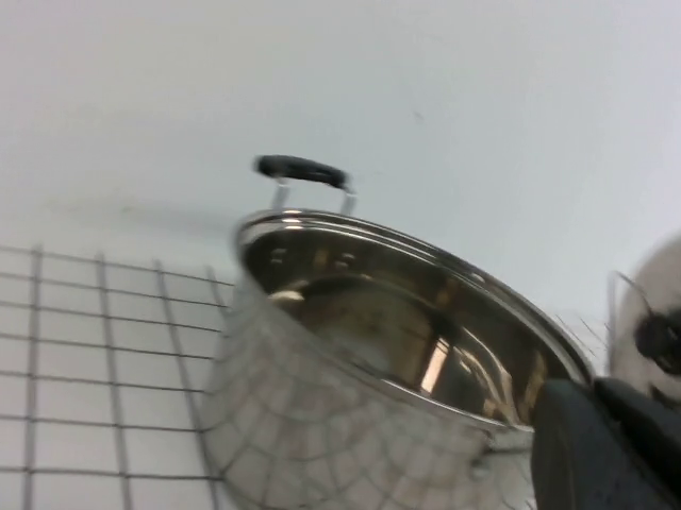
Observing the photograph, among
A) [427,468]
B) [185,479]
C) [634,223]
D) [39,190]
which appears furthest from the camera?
[634,223]

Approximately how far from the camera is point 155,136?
0.540 metres

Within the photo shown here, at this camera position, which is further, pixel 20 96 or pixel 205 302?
pixel 205 302

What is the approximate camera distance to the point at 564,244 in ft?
2.603

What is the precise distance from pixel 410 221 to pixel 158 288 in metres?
0.274

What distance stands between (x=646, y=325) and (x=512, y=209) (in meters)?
0.222

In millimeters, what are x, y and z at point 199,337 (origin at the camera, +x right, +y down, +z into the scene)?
(-111, 60, 521)

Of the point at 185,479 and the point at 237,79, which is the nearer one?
the point at 185,479

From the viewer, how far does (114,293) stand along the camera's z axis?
53.1 centimetres

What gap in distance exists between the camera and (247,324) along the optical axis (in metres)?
0.351

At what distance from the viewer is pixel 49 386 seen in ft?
1.351

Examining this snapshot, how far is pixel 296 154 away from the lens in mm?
595

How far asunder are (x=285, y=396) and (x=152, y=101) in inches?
11.91

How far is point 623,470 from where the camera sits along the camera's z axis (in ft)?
0.264

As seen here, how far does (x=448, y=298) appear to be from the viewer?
48.6cm

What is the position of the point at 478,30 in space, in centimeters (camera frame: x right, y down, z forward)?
(13.1, -21.6, 59.6)

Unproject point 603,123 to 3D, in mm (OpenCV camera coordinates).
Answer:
(294, -155, 713)

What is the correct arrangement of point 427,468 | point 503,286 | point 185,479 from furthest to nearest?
point 503,286
point 185,479
point 427,468

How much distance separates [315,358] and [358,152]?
342 millimetres

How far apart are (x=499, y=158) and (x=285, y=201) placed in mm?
238

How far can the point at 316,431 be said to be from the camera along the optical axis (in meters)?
0.329

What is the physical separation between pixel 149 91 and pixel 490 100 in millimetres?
327

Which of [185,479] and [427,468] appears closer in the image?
[427,468]
